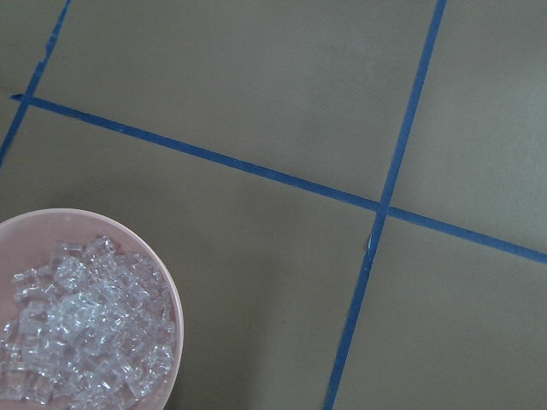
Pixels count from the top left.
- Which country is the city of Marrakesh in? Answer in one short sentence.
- Marrakesh is in Morocco.
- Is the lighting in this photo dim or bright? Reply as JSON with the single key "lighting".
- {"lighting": "dim"}
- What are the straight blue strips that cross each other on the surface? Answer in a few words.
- Lines that look like blue tape
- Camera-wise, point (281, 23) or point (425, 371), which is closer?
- point (425, 371)
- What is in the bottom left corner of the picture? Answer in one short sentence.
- It is a round, pale pink bowl-like container holding many small clear pieces.
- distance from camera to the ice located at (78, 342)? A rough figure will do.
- 35cm.
